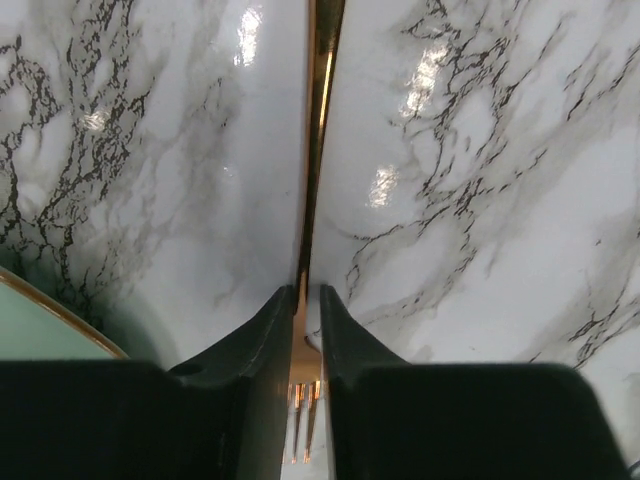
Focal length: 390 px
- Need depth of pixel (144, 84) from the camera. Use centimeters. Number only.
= 11
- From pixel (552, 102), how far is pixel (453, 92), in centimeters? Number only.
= 3
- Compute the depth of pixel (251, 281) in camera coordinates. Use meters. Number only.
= 0.15
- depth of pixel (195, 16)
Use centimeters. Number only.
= 10
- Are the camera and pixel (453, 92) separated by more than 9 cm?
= yes
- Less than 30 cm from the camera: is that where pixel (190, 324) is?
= yes
